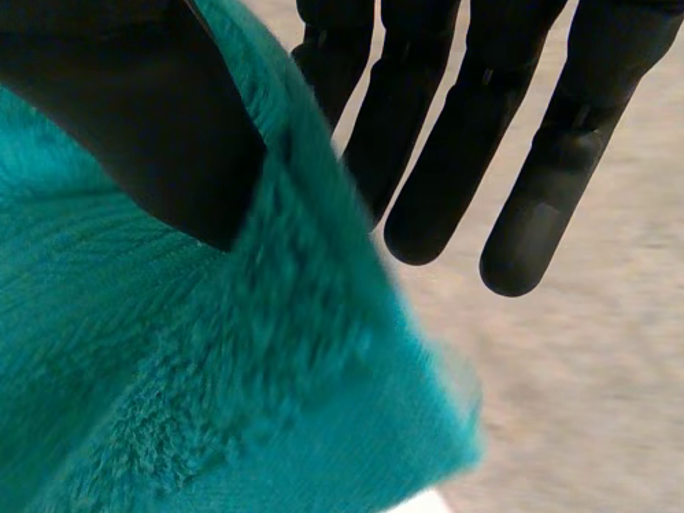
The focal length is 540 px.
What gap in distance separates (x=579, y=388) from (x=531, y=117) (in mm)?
310

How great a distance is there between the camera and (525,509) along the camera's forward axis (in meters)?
0.621

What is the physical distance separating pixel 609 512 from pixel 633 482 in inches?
1.77

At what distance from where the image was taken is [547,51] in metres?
0.602

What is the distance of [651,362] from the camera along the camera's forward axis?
572mm

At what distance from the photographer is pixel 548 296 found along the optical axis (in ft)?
1.991

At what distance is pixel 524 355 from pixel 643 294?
143 mm

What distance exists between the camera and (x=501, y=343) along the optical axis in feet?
2.057

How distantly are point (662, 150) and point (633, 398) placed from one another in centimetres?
26.8

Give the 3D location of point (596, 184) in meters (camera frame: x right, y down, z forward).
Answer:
(0.278, -0.078, 0.588)

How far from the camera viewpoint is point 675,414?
0.565 meters

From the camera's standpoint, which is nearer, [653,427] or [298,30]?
[653,427]

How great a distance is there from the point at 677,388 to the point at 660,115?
28.9 centimetres

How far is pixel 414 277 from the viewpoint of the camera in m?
0.661

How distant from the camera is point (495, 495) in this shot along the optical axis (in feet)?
2.076

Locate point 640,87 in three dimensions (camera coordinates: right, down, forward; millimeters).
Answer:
(316, -179, 572)

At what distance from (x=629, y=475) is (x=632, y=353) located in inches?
5.38

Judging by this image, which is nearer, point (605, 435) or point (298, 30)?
point (605, 435)

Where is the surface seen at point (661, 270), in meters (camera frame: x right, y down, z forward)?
(0.339, 0.016, 0.567)

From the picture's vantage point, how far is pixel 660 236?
56.7 centimetres

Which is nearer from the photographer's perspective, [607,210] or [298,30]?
[607,210]
